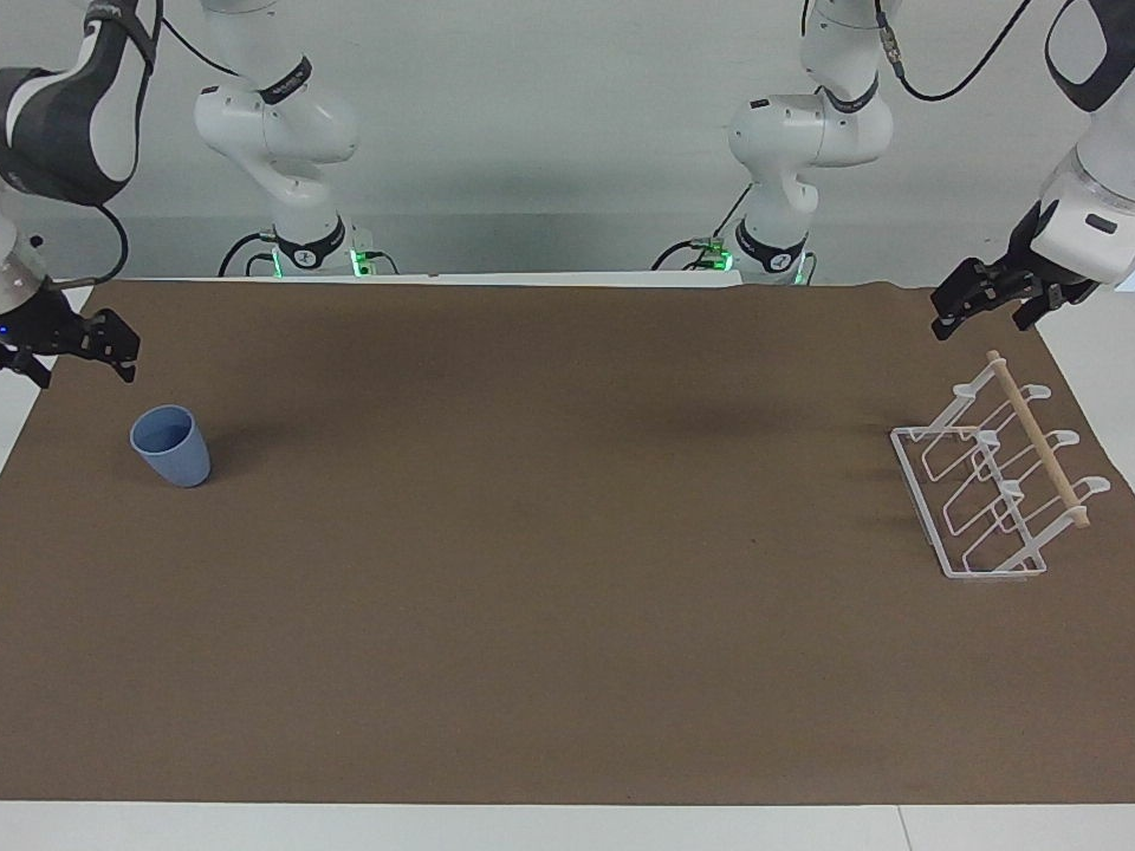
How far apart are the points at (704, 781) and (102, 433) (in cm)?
92.7
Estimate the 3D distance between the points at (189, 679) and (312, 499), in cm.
26.3
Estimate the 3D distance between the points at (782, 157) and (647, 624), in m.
0.744
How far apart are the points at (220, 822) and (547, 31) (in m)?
1.490
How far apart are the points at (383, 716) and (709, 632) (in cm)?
40.3
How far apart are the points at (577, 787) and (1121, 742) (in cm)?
62.6
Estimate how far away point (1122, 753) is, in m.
0.825
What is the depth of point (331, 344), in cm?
116.1
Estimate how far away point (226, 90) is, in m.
1.083
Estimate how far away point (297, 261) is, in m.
1.293
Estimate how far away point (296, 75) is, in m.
1.035
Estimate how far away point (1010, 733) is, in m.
0.832
